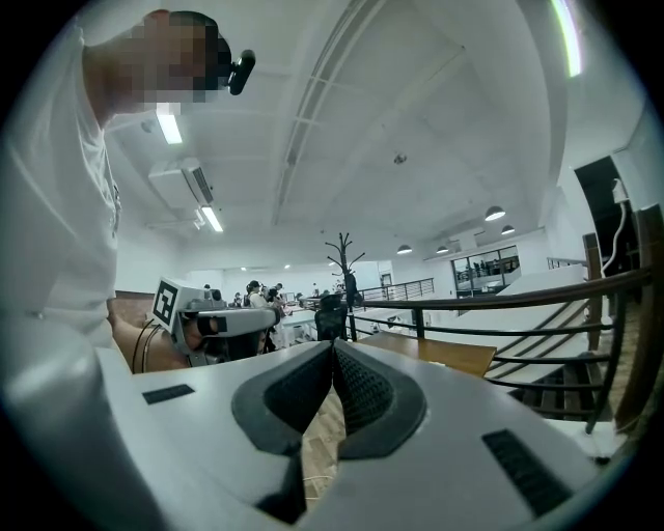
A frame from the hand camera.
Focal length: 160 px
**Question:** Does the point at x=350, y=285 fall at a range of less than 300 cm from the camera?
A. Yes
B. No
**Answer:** A

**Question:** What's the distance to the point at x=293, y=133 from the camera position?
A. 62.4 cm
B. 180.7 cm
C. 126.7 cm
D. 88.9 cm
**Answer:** B

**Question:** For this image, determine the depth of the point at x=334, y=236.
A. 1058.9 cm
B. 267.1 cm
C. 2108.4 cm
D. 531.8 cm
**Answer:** D

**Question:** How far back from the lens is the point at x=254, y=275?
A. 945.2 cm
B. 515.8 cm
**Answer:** B

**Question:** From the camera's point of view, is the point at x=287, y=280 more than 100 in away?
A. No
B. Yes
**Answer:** B

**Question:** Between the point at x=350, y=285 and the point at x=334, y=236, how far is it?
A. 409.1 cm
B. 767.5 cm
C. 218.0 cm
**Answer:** A

